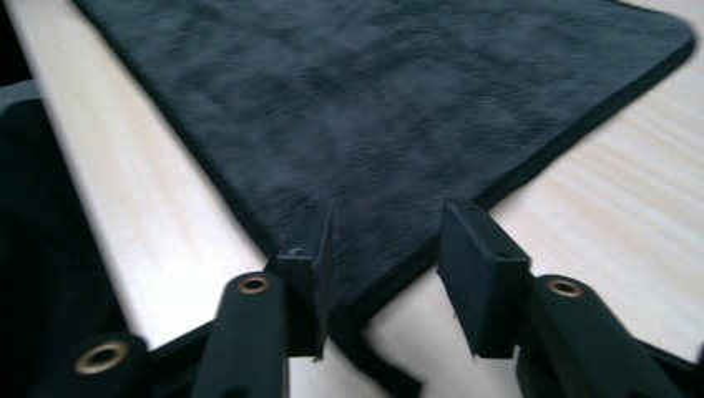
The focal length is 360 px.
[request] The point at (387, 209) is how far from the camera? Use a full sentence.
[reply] The point at (387, 209) lies at roughly 0.166 metres from the camera.
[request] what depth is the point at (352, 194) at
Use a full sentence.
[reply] Measured from the camera, the point at (352, 194) is 0.172 metres away.
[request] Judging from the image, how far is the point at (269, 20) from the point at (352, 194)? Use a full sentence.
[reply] The 3D distance between the point at (269, 20) and the point at (352, 194) comes to 0.175 metres.
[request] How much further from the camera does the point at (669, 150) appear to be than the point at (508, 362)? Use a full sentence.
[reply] The offset in depth of the point at (669, 150) relative to the point at (508, 362) is 0.055 metres.
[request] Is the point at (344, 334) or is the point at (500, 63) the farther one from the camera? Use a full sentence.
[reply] Given the point at (344, 334) and the point at (500, 63), the farther one from the lens is the point at (500, 63).
